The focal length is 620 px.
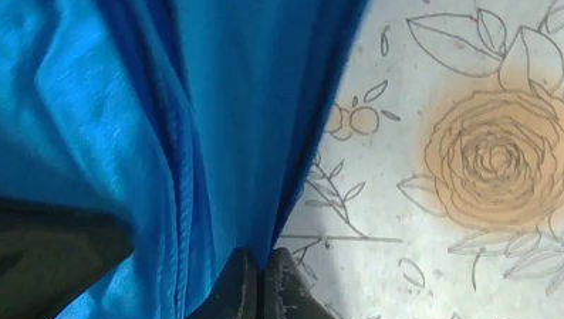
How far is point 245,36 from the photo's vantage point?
157mm

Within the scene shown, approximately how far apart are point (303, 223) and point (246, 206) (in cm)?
3.0

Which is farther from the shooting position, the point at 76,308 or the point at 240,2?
the point at 76,308

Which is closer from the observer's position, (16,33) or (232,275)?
(232,275)

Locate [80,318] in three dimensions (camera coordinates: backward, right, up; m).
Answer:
(-0.210, -0.071, -0.056)

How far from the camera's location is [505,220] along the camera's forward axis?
0.172 metres

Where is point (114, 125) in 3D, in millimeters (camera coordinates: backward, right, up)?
(-187, -51, 10)

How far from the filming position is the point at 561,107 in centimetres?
15.7

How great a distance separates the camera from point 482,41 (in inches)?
6.17

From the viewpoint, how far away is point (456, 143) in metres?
0.168

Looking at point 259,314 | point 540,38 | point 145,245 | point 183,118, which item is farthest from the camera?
point 145,245

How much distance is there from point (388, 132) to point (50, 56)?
0.340 feet

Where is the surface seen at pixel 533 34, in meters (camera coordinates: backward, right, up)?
(-0.153, 0.061, 0.030)

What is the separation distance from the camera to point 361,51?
16.6 centimetres

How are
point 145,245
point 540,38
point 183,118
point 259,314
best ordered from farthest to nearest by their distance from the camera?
point 145,245 → point 183,118 → point 540,38 → point 259,314

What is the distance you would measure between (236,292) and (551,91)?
0.099 metres

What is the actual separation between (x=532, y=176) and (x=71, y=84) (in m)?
0.135

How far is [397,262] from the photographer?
186 millimetres

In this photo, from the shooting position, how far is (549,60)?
0.154 m

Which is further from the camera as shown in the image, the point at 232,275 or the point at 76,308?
the point at 76,308

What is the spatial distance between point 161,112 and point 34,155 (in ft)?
0.162

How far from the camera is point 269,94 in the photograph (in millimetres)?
161

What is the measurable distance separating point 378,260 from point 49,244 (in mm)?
99
